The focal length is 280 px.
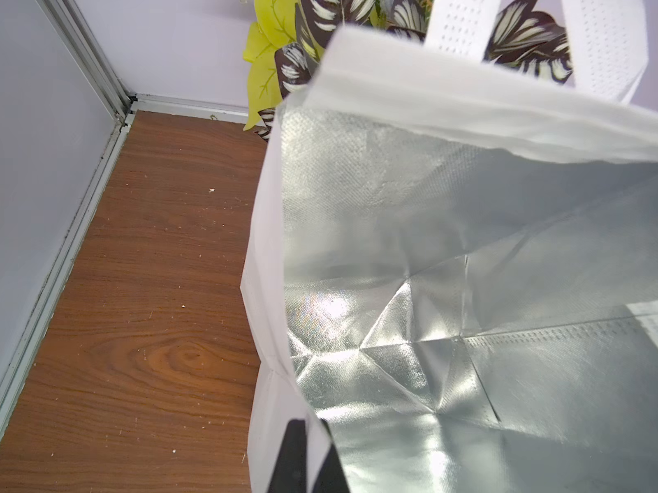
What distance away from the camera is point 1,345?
0.302 m

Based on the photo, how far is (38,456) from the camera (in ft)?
0.851

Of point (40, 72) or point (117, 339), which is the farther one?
point (40, 72)

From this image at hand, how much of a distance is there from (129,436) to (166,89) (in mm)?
508

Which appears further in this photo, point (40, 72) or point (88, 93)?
point (88, 93)

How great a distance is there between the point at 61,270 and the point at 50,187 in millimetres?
119

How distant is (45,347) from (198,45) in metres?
0.447

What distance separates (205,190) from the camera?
0.429 meters

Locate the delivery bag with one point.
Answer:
[467, 299]

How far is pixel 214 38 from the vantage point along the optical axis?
0.422 m

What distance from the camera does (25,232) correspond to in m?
0.343

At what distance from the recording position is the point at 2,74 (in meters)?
0.317

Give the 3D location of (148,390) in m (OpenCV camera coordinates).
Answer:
(-0.215, 0.160, 0.302)

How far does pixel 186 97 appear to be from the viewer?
50.2cm

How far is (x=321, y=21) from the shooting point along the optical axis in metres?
0.191

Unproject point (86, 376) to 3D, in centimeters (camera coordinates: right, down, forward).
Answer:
(-29.1, 14.5, 29.8)

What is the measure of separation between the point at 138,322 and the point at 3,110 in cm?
29.1

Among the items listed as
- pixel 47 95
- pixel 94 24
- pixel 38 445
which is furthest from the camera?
pixel 94 24
